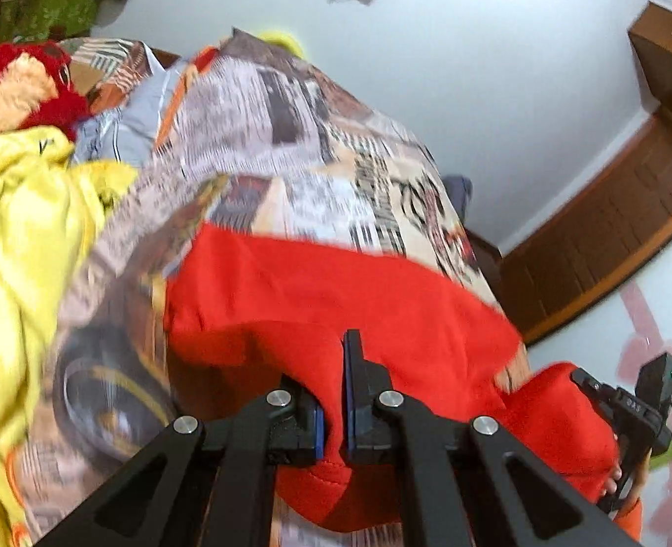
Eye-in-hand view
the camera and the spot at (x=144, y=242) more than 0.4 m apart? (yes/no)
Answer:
no
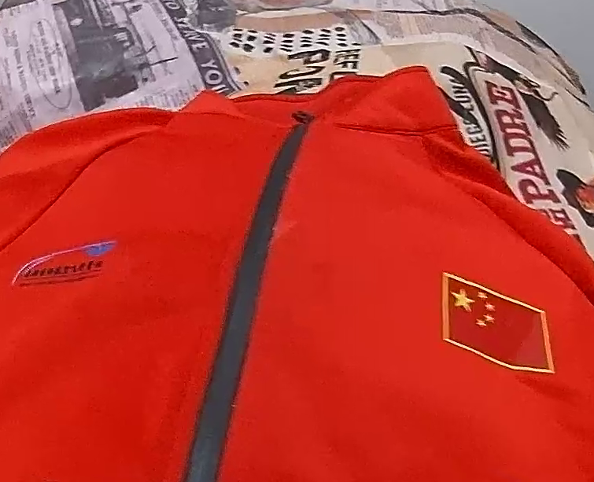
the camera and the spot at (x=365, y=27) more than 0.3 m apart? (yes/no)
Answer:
yes
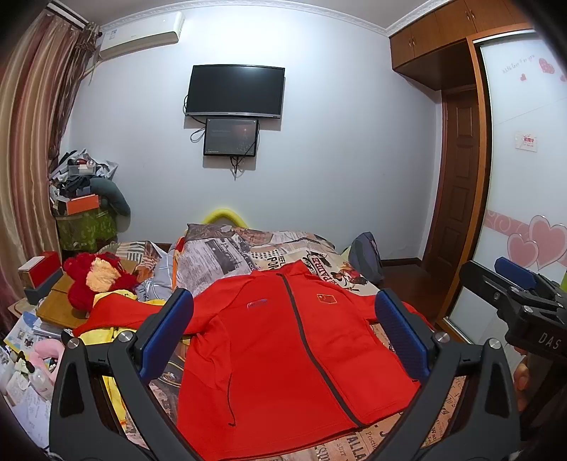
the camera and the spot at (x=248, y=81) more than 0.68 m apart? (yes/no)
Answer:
yes
